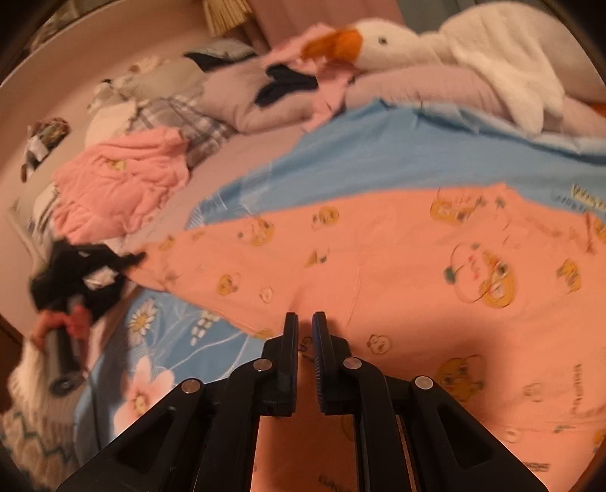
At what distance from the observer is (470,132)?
197 millimetres

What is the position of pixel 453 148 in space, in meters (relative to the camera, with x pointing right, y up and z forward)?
(0.175, 0.130, 0.207)

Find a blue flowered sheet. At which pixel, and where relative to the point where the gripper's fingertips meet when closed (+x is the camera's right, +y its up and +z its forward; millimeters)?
[341, 163], offset (43, 149, 120)

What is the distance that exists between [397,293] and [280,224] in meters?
0.12

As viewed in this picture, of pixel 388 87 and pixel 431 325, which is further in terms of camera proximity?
pixel 388 87

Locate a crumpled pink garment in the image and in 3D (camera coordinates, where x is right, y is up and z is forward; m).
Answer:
(121,182), at (-0.461, 0.201, 0.438)

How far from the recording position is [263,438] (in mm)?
100

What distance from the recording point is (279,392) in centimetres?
6.9

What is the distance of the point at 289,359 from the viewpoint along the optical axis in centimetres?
8.4

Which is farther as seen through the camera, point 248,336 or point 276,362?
point 248,336

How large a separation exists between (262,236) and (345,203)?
0.08 meters

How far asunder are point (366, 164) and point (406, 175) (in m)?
0.05

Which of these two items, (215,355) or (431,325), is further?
(215,355)

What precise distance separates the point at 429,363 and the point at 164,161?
0.65 meters

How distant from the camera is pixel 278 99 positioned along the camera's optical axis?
0.43 m

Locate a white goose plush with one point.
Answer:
(436, 49)

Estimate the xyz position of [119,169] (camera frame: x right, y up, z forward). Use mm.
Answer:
(-481, 240, 436)

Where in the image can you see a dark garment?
(284, 85)

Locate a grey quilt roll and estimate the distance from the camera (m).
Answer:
(417, 91), 0.251 m

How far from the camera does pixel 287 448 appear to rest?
94 millimetres

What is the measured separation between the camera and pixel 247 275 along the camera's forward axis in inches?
7.30

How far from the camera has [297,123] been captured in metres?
0.44
